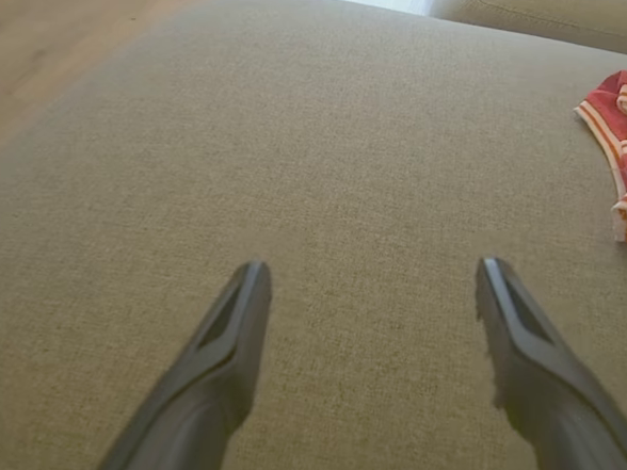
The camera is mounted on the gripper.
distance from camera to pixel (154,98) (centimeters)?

33.0 cm, roughly.

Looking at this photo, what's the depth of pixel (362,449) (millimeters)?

That's 185 mm.

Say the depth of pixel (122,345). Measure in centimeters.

The depth is 20.6 cm.

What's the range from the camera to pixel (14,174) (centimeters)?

Roughly 28.2 cm from the viewpoint.

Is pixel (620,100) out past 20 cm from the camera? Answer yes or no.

Yes

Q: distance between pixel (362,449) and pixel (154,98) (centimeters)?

The distance is about 24.5 cm.

